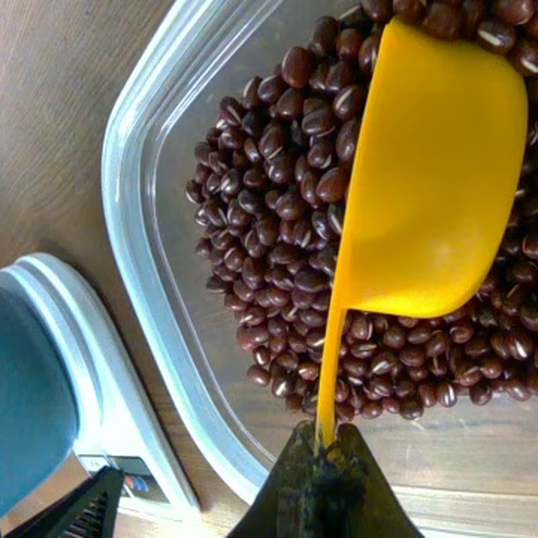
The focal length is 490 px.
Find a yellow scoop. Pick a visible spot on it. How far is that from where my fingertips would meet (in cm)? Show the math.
Where the fingertips would meet: pixel (332, 446), depth ≈ 9.5 cm
Yellow scoop: pixel (443, 139), depth ≈ 8.4 cm
Ahead = object depth − fingertip depth = 8.4 − 9.5 = -1.1 cm
Right of the fingertips ≈ 1.9 cm
Down from the fingertips ≈ -5.7 cm
Total distance = √(ahead² + right² + down²) = √((-1.1)² + 1.9² + (-5.7)²) = 6.1 cm
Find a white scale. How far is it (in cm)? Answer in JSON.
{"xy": [120, 441], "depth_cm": 33.7}
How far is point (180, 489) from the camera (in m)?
0.327
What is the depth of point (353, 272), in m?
0.088
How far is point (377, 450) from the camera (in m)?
0.205
